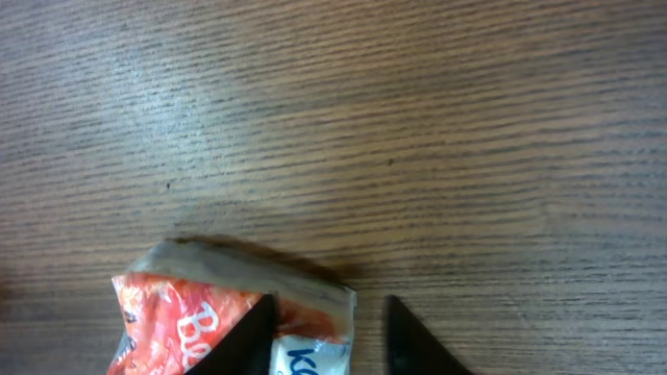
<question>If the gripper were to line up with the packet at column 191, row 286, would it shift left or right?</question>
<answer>left</answer>
